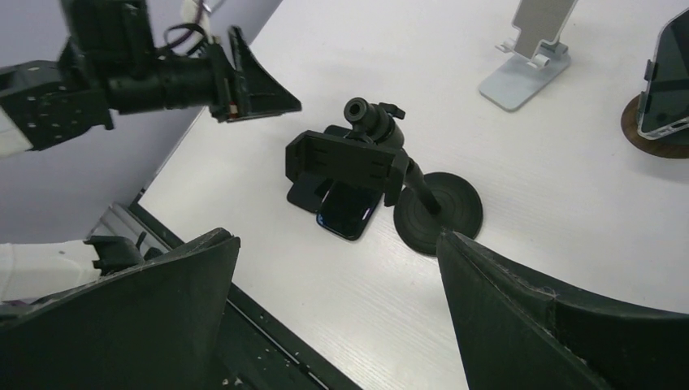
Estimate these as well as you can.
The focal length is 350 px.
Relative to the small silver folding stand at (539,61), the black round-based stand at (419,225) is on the left in the image.
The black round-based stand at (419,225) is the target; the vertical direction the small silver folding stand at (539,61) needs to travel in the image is down.
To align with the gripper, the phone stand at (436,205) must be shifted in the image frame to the left.
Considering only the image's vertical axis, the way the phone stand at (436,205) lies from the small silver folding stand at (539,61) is down.
